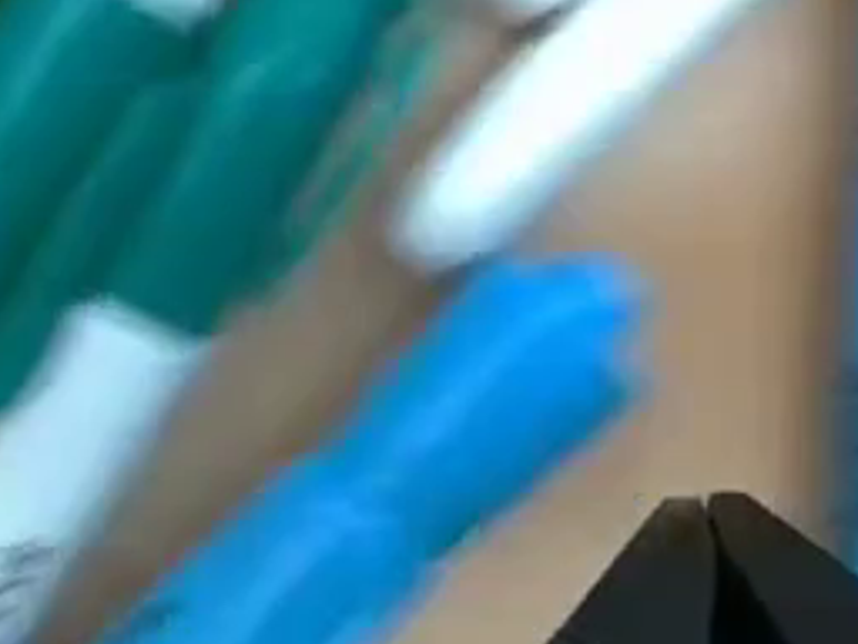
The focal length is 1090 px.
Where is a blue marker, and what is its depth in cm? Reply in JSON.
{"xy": [366, 498], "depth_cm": 9.5}
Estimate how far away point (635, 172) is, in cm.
11.4
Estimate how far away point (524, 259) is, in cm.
11.2
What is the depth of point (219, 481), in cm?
10.4
